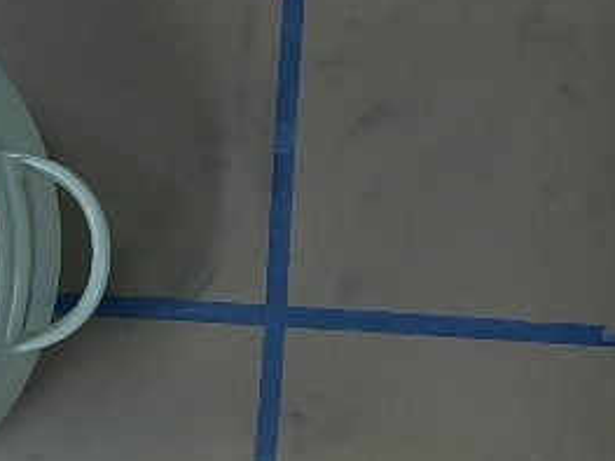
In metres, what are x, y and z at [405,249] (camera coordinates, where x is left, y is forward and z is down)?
(-0.046, 0.507, 0.009)

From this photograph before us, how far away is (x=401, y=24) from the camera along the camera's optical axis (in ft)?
1.652

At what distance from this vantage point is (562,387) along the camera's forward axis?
512 mm

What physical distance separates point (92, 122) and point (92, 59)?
29 millimetres

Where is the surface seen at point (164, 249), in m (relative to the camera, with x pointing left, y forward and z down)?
(0.066, 0.500, 0.009)

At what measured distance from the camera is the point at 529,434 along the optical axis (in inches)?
20.16

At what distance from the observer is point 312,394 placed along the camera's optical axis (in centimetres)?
50.6

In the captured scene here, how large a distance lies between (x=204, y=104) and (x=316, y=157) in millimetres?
58

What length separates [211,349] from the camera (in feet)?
1.649

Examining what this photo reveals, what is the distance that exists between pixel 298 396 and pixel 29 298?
153mm

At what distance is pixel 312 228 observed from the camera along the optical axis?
0.504m

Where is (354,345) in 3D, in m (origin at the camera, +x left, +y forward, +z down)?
(-0.022, 0.506, 0.053)

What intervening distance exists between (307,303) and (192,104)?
0.350 feet

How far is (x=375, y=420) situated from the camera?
508 mm

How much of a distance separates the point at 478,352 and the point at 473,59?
5.38 inches

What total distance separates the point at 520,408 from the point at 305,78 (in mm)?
184

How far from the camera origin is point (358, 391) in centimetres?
50.7

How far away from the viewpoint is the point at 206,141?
0.500m
